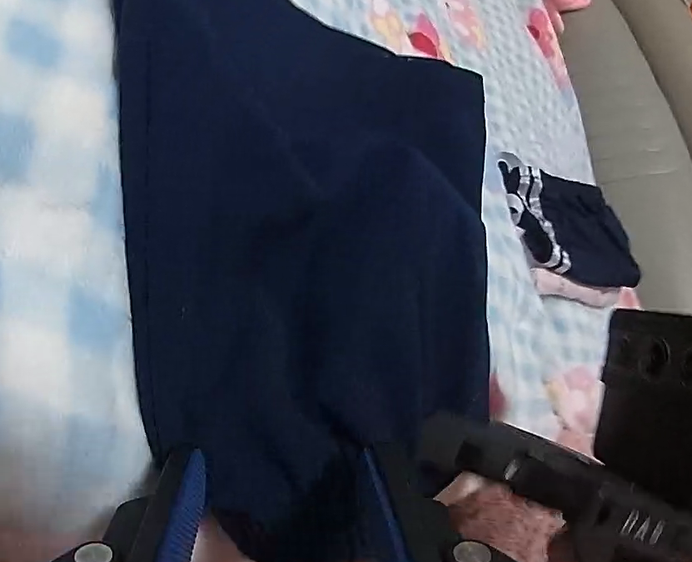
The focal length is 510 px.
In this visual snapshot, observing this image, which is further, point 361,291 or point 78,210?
point 361,291

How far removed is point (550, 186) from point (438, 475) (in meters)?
0.437

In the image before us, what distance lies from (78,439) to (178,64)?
0.321ft

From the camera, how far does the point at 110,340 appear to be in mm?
101

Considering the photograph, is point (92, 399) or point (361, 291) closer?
point (92, 399)

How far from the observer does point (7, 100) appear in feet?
0.291

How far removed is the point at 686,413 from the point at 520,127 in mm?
561

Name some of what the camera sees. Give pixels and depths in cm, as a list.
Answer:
- navy fleece garment (291,191): 15.0 cm

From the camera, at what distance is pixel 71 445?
3.49 inches

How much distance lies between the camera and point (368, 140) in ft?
0.615

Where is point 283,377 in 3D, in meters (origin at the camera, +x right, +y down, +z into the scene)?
(-0.016, 0.026, 0.134)

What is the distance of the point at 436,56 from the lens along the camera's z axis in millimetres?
454

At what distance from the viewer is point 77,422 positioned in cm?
9.1

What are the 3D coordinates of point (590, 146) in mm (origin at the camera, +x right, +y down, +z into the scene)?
(502, -276, 939)

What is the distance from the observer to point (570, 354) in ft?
1.598

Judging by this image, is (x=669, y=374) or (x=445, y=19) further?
(x=445, y=19)

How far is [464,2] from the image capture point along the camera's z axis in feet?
2.249

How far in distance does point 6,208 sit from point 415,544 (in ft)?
0.325
